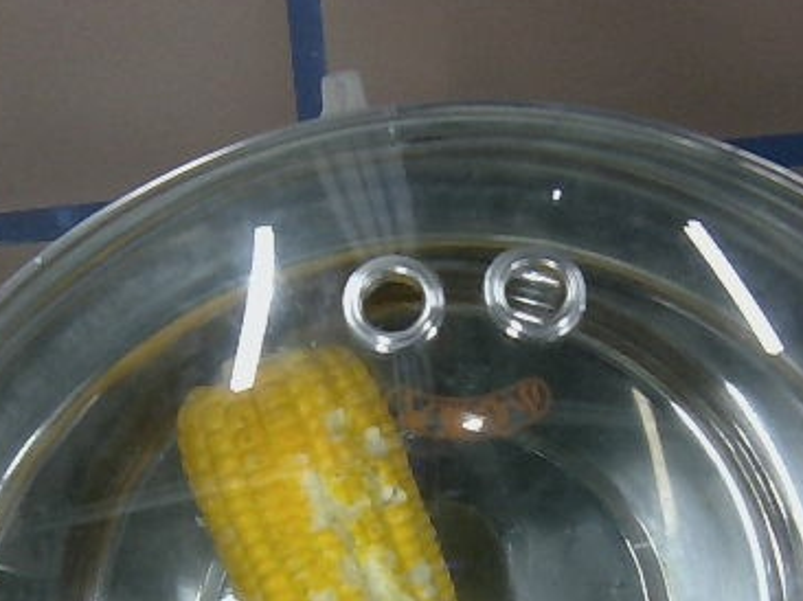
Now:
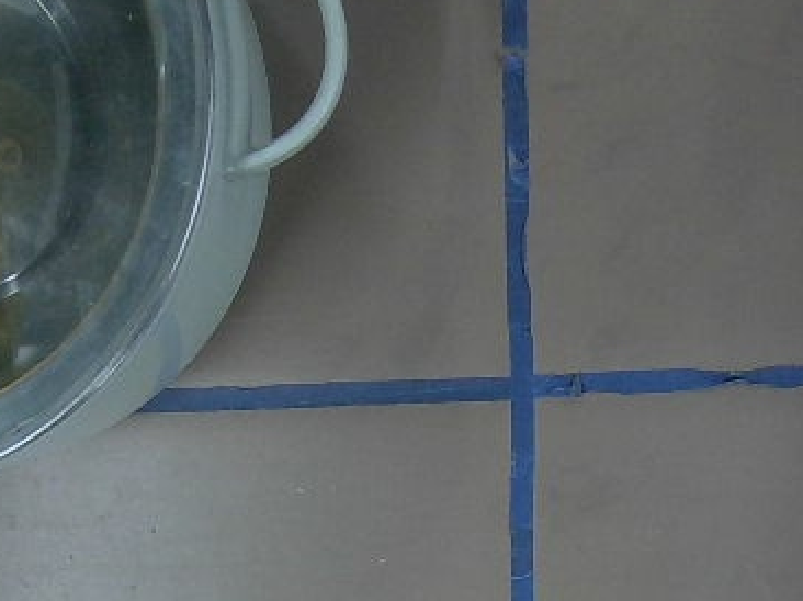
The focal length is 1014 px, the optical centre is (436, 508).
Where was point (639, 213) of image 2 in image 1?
out of view
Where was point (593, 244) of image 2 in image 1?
out of view
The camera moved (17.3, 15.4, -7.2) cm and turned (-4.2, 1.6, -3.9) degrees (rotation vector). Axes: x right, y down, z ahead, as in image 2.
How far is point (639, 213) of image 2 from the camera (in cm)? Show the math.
Same point in image 1: out of view, so can't triangulate
Estimated depth ≈ 41.5 cm
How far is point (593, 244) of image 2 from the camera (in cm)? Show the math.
Same point in image 1: out of view, so can't triangulate
Estimated depth ≈ 41.6 cm
